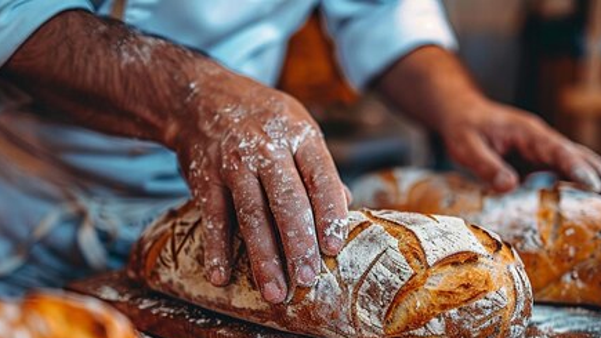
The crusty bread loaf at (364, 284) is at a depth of eighty-eight centimetres.
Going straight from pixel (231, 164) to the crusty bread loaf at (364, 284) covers twelve centimetres.
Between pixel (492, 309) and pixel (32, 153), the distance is forty-six centimetres.
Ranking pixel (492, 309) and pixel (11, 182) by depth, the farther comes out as pixel (11, 182).
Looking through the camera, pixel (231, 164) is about eighty-nine centimetres away.
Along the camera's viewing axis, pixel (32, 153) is one hundred twelve centimetres out.
